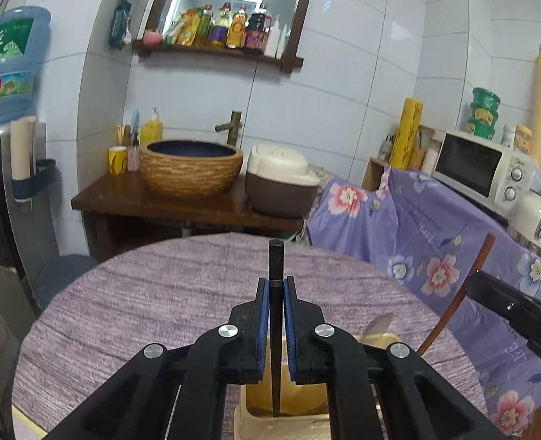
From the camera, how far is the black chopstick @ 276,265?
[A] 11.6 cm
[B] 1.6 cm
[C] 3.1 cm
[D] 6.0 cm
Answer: A
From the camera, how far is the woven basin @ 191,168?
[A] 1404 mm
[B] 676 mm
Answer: B
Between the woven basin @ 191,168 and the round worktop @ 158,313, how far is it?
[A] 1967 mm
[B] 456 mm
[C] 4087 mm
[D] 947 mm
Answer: B
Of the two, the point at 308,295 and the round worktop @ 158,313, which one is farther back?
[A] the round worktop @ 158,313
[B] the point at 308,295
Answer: B
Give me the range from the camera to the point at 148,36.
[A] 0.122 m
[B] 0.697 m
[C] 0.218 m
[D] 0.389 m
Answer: B
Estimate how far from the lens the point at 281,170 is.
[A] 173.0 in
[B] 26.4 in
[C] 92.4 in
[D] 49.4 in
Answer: B
